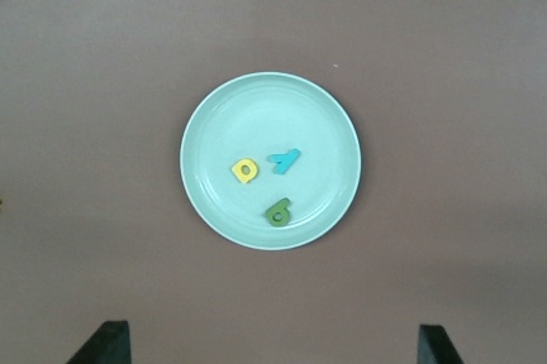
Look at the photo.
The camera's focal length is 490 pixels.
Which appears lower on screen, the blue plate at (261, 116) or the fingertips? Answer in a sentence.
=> In the camera image, the fingertips appear lower than the blue plate at (261, 116).
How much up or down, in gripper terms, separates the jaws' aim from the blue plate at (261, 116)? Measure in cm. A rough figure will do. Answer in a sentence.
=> Seen from the wrist camera, the blue plate at (261, 116) sits off the gripper axis vertically, at 6 centimetres up.
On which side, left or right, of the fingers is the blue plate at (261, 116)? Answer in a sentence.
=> To grasp the blue plate at (261, 116), the jaws have to slide left.
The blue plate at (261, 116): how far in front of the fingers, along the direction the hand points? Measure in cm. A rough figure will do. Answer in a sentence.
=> Ignoring sideways offset, the blue plate at (261, 116) is ahead of the fingertips along the gripper's axis by 39 centimetres.
